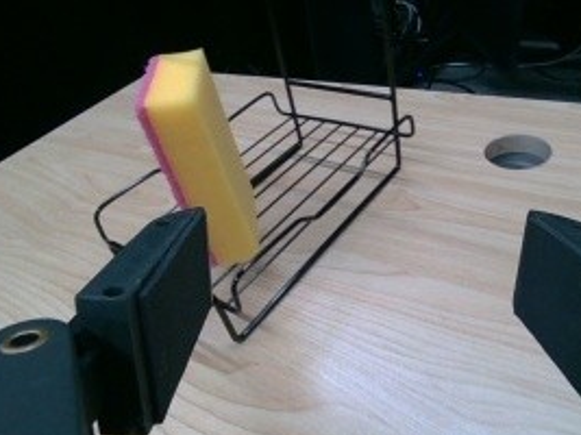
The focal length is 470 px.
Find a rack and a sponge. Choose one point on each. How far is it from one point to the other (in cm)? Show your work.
Rack: at (320, 162), depth ≈ 41.9 cm
Sponge: at (181, 109), depth ≈ 21.9 cm
Gap across the image ≈ 6.3 cm
Depth gap = 41.9 - 21.9 = 20.0 cm
Straight-line distance = sqrt(gap across the image^2 + depth gap^2) = sqrt(6.3^2 + 20.0^2) = 21.0 cm
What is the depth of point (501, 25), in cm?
150.2
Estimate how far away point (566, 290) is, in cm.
8.4
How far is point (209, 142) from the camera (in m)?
0.230
